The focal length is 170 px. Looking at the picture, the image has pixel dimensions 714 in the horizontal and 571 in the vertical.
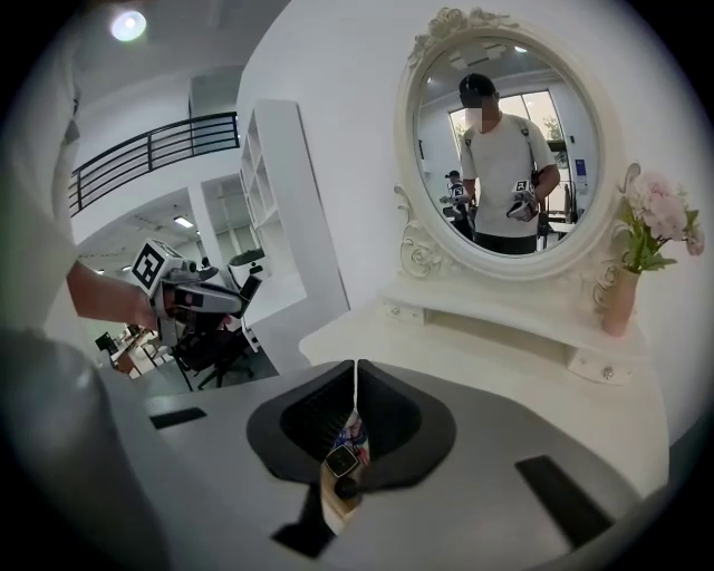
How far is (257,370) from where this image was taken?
1.437 m

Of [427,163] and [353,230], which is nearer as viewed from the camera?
[427,163]

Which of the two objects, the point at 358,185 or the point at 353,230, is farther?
the point at 353,230

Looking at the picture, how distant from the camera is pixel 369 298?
893mm

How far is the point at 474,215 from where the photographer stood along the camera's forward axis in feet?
1.224

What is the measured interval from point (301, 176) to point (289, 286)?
0.735 m

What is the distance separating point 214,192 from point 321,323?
3.697 m

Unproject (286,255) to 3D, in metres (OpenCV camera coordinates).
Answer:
(-0.667, -0.240, 1.489)

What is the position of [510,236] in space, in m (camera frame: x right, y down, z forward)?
(0.374, -0.110, 0.327)

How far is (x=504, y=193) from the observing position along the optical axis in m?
0.299

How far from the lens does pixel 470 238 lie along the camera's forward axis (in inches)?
15.82

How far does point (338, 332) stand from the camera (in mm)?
561

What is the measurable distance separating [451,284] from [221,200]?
4621 millimetres

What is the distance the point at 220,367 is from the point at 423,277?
1918 millimetres

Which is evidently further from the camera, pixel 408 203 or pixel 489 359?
pixel 408 203

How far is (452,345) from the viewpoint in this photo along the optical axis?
1.282 feet

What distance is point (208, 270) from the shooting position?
1677mm

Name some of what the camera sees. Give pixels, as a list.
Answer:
- drawer [341, 474]
